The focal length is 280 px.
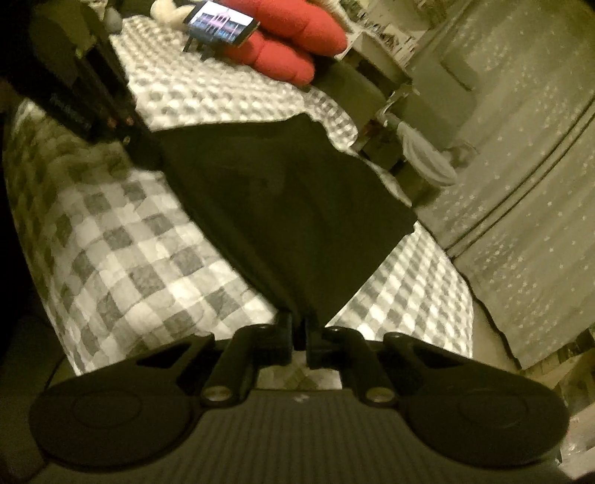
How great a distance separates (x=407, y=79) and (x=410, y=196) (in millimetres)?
825

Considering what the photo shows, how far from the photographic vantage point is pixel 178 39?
1.485 feet

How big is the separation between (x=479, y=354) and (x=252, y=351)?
170.2 centimetres

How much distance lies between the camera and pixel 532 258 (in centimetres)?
136.1

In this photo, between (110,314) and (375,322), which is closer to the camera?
(110,314)

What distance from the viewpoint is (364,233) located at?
0.283 metres

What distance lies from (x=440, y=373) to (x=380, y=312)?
0.177m

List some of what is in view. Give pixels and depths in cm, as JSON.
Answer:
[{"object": "phone", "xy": [221, 23], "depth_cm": 41.2}]

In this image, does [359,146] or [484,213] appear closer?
[484,213]

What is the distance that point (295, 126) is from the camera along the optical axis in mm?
356

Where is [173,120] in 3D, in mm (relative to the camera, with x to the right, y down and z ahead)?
(-128, -131, 241)

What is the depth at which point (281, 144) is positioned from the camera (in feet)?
0.968

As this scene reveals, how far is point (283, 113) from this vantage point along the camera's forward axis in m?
0.417

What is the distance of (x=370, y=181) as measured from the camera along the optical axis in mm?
365

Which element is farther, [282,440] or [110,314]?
[110,314]

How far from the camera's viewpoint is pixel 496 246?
1.520 m

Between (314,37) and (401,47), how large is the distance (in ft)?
5.053

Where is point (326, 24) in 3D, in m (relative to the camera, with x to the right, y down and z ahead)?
(0.069, -0.546, 0.510)
